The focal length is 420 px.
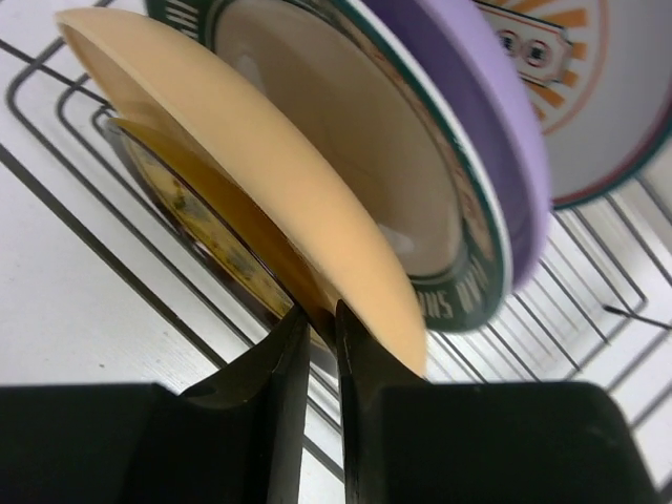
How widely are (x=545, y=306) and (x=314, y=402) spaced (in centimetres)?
19.9

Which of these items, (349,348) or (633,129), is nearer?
(349,348)

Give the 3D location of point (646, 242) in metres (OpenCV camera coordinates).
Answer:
(0.254, -0.011, 0.338)

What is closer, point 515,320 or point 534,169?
point 534,169

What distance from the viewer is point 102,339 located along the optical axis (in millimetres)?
286

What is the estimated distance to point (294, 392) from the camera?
0.335 feet

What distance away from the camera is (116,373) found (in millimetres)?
289

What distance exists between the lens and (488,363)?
1.084 ft

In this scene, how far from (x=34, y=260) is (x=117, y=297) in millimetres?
58

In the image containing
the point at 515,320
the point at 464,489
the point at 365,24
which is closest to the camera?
the point at 464,489

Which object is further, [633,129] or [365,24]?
[633,129]

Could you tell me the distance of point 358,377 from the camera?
0.259 ft

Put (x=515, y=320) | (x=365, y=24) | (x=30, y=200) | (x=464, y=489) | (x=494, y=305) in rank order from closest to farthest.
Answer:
(x=464, y=489), (x=365, y=24), (x=494, y=305), (x=30, y=200), (x=515, y=320)

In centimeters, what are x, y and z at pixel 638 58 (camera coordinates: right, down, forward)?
(10.5, -6.9, 14.3)

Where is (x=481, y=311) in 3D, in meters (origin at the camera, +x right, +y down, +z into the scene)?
(0.055, 0.022, 0.159)

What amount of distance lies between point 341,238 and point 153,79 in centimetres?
6.0

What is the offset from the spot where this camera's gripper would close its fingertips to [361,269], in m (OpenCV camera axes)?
(0.012, -0.015, -0.038)

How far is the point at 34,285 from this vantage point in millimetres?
276

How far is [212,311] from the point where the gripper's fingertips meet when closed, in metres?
0.170

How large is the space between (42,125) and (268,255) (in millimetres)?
238

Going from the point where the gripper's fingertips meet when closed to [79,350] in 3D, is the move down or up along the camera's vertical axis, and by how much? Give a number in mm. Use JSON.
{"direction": "down", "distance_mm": 46}

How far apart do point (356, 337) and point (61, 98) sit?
0.275 meters

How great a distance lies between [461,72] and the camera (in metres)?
0.094

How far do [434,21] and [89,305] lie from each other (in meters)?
0.285

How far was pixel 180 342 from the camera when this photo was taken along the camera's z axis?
29.4cm

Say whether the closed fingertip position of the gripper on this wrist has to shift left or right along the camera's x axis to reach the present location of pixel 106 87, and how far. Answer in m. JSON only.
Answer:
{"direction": "left", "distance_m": 0.081}

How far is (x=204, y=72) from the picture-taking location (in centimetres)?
10.3
